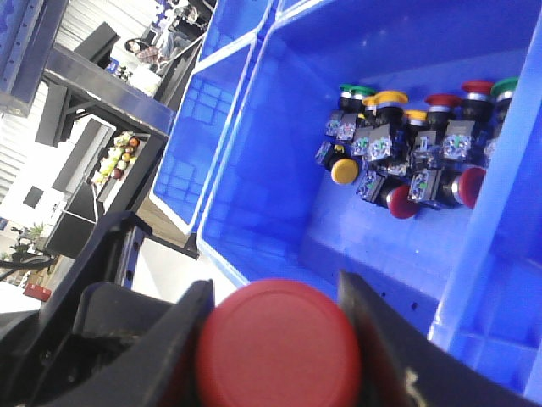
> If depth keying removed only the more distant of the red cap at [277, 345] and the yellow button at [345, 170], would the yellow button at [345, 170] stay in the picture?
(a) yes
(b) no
(b)
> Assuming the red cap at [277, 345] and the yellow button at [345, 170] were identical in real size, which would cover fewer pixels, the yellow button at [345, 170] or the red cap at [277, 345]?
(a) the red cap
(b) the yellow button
(b)
